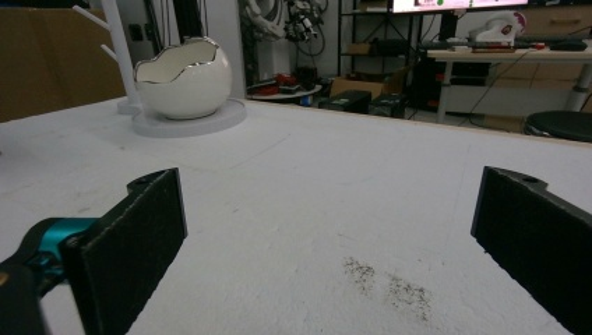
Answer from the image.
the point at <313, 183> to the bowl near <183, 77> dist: 224mm.
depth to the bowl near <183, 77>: 372mm.
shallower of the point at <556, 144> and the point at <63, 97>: The point at <556, 144>.
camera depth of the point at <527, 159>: 290mm.
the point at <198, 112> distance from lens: 414mm.
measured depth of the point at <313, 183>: 267mm.
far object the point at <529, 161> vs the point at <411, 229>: The point at <529, 161>.
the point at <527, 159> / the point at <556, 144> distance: 66mm.
